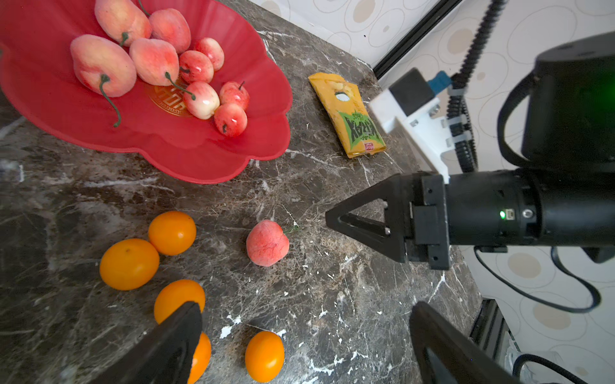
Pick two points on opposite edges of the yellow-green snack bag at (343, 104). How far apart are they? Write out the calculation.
Actual size ≈ 18.2 cm
Opposite edges: (328, 73), (368, 153)
Apparent size = √((368 − 328)² + (153 − 73)²) = 89 px
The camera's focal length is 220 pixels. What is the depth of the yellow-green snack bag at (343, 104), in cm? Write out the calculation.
Distance = focal length × actual size ÷ apparent size = 220 × 18.2 ÷ 89 = 45.0 cm
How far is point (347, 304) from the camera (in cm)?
28.0
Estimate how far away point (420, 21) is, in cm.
62.6
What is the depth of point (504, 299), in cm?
56.8
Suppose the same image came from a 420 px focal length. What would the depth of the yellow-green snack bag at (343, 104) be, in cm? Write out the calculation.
Distance = focal length × actual size ÷ apparent size = 420 × 18.2 ÷ 89 = 85.9 cm
